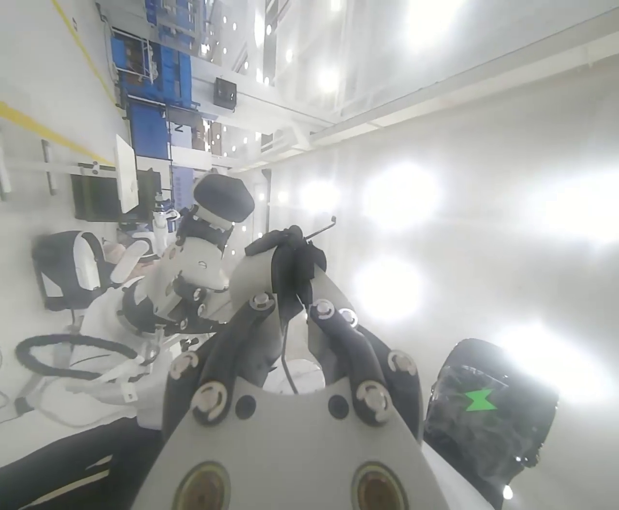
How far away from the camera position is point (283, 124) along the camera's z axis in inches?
223.59

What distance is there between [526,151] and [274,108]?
501.7cm

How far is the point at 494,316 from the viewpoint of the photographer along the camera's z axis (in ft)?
10.511

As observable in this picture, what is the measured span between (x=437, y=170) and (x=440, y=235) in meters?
1.113

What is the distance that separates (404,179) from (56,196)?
15.857 ft

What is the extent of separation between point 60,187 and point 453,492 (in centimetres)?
321.0

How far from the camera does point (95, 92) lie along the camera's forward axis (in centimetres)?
324.1

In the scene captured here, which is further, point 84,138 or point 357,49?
point 357,49

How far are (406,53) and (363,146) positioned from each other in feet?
5.134

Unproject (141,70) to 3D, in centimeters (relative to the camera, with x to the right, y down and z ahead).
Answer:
(-314.1, -368.2, 433.5)

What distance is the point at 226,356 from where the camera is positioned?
0.233ft

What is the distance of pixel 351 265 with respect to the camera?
5.028 m

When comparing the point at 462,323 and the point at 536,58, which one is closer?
the point at 536,58

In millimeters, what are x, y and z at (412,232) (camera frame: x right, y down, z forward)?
(2134, -396, 4013)

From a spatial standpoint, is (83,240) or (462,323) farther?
(462,323)

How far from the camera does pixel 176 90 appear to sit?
15.485 feet

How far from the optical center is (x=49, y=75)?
6.652ft

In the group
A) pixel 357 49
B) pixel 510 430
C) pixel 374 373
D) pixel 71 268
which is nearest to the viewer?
pixel 374 373

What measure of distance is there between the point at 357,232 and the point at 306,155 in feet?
8.757

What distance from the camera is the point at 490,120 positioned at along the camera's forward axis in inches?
123.50

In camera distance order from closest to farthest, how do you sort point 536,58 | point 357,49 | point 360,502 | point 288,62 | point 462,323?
point 360,502 < point 536,58 < point 462,323 < point 357,49 < point 288,62

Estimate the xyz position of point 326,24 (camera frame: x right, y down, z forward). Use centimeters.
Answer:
(64.6, -518.1, 488.8)

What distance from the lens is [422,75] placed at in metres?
3.624
